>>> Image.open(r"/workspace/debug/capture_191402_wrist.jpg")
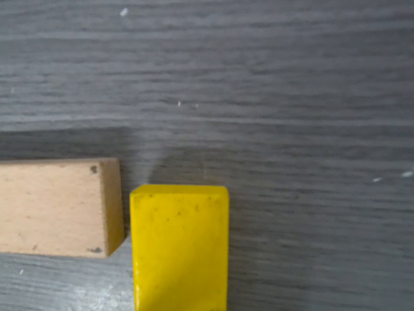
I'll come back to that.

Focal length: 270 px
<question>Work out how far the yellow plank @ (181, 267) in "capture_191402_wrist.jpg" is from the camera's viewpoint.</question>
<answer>Looks like 76 millimeters.</answer>
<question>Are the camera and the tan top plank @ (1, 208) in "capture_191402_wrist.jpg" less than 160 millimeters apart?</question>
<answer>Yep</answer>
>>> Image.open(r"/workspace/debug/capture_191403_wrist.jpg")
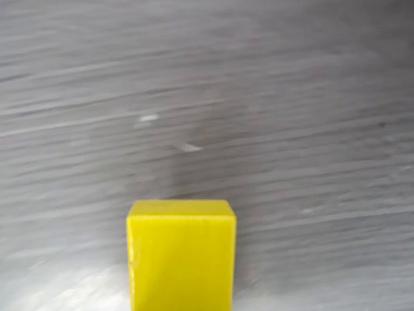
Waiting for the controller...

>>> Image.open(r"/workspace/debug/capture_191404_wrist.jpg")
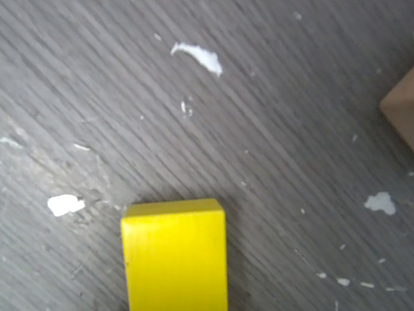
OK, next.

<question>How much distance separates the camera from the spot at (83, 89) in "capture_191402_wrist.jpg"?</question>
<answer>Depth: 95 millimeters.</answer>
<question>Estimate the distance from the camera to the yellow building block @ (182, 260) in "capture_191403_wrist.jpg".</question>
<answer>About 69 millimeters from the camera.</answer>
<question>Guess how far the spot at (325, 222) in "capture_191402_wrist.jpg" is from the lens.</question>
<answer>87 millimeters, roughly.</answer>
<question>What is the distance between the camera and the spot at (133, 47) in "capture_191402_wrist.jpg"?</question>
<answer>The camera is 92 millimeters from the spot at (133, 47) in "capture_191402_wrist.jpg".</answer>
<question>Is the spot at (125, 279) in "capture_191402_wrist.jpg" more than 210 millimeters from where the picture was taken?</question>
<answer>Nope</answer>
